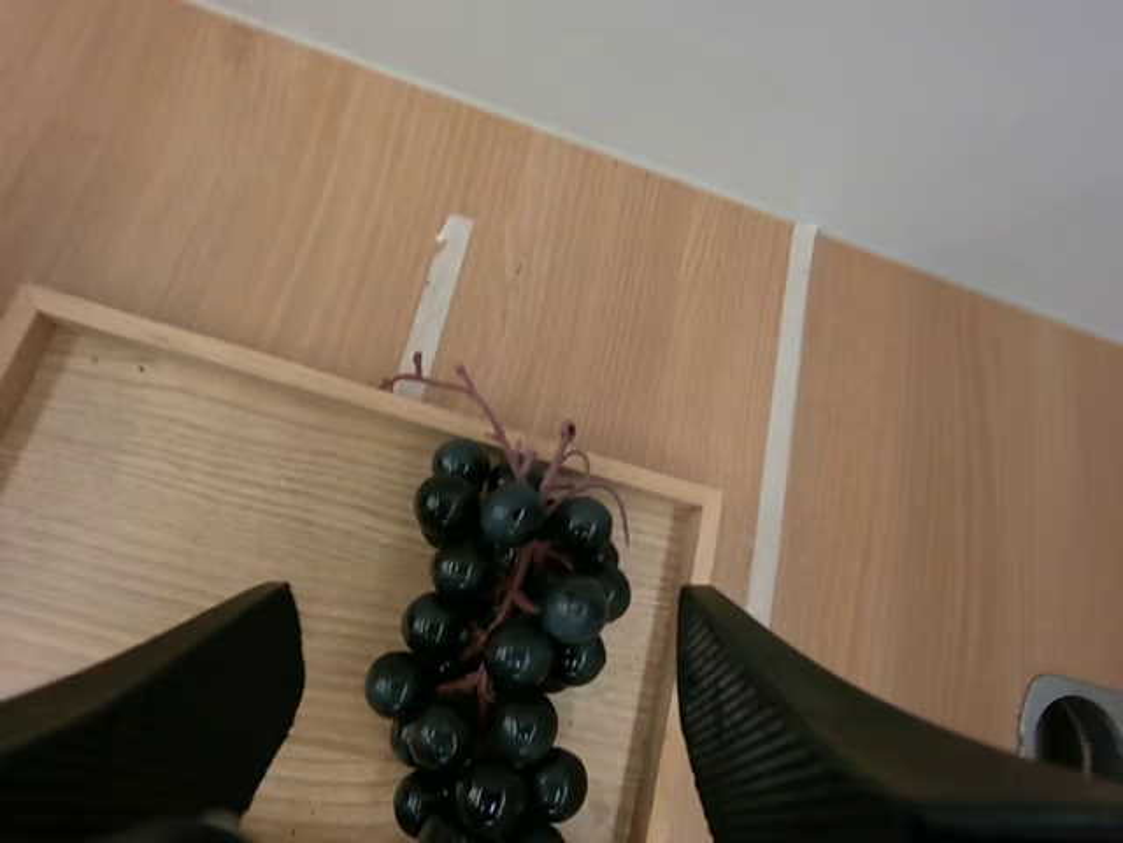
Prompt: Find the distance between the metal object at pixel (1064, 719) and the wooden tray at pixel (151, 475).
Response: 40.0 cm

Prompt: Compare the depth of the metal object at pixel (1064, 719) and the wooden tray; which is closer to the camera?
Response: The wooden tray

